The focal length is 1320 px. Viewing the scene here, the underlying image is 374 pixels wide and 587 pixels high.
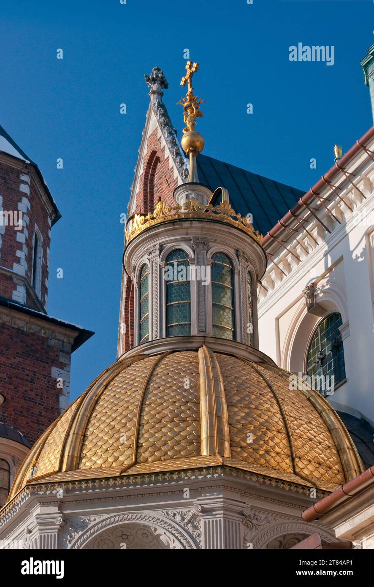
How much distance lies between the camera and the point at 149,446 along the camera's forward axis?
14906mm

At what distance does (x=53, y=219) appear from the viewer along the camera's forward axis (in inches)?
1119

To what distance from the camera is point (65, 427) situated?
15.6m

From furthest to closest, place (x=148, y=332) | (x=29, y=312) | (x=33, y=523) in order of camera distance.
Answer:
(x=29, y=312)
(x=148, y=332)
(x=33, y=523)

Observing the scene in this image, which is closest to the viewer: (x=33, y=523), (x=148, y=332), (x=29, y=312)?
(x=33, y=523)

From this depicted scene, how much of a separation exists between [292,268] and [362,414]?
3934 mm

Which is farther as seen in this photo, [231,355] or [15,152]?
[15,152]

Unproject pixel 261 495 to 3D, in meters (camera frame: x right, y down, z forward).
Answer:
(0.82, 2.21, 14.38)

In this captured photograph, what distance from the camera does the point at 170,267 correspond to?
1845cm

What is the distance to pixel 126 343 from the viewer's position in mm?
24781

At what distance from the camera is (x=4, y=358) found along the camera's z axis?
23.9 meters

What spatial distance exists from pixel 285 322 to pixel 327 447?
6.17m

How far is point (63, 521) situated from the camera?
47.5 feet

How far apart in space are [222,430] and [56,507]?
6.70 ft

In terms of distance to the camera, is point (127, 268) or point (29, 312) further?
point (29, 312)

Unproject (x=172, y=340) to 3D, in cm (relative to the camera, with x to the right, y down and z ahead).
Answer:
(-20, 61, 1719)

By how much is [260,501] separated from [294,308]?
24.4ft

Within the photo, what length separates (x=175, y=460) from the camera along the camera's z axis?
14562 millimetres

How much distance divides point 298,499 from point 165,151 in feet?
42.7

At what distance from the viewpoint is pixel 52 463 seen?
50.1ft

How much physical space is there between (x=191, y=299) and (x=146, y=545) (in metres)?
4.73

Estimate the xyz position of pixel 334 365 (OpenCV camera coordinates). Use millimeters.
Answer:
(2248, 1093, 20125)

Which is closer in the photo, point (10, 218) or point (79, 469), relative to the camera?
point (79, 469)
